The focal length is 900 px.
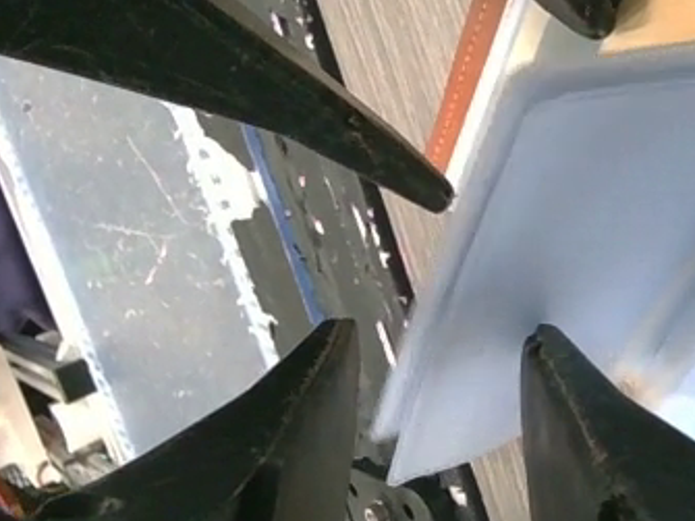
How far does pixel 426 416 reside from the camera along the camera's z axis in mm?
154

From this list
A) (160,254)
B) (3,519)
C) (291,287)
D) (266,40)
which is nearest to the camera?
(3,519)

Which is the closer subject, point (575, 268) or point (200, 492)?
point (200, 492)

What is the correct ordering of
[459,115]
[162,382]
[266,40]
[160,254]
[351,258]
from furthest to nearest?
1. [162,382]
2. [160,254]
3. [351,258]
4. [459,115]
5. [266,40]

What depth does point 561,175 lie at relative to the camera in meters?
0.12

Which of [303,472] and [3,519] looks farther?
[303,472]

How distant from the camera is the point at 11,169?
2.316 ft

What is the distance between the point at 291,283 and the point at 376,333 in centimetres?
4.8

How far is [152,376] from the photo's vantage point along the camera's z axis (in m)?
0.58

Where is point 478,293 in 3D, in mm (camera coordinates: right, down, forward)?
(20, 5, 132)

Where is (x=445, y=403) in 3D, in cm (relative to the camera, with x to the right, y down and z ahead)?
(1.7, 2.4, 15.4)

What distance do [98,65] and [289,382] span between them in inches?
1.84

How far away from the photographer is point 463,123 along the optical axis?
8.61 inches

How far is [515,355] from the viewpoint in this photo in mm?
151

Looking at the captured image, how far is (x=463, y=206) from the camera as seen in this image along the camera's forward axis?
12.1 cm

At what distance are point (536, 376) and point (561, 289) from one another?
0.02m

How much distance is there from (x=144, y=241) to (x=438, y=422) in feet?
1.15

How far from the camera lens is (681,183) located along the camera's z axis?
130mm

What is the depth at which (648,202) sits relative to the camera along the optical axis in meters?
0.13

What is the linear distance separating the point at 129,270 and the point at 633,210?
43.5 cm

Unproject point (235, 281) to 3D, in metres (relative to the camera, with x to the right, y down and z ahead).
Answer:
(-0.046, 0.009, 0.392)

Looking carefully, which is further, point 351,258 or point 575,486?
point 351,258

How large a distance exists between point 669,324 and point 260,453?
100 millimetres
